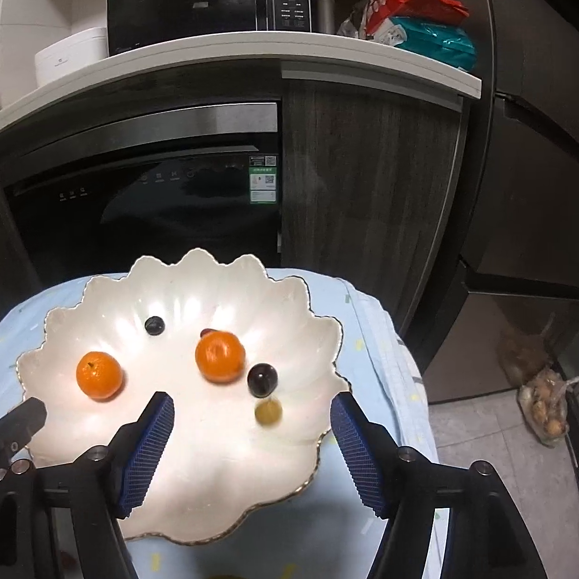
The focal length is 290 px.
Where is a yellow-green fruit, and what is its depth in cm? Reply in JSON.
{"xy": [268, 413], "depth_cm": 22.7}
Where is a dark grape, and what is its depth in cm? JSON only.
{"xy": [262, 379], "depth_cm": 23.6}
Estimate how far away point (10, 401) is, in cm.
23.7
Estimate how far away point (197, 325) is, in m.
0.307
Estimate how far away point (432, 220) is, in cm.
45.3
